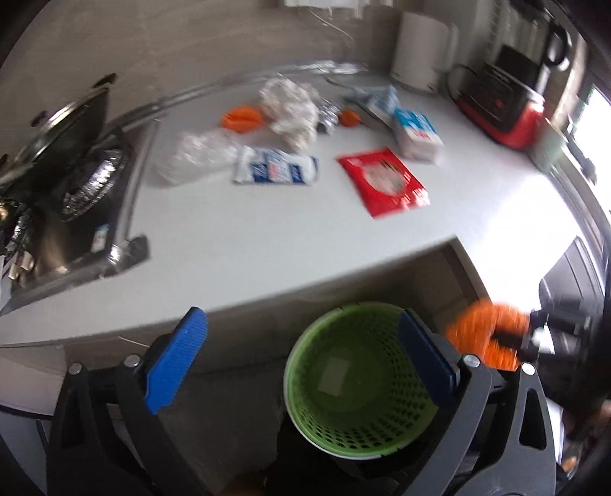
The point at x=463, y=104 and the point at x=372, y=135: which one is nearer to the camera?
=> point at x=372, y=135
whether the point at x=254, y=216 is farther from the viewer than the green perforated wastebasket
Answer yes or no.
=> No
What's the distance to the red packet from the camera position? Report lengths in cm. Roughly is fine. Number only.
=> 29
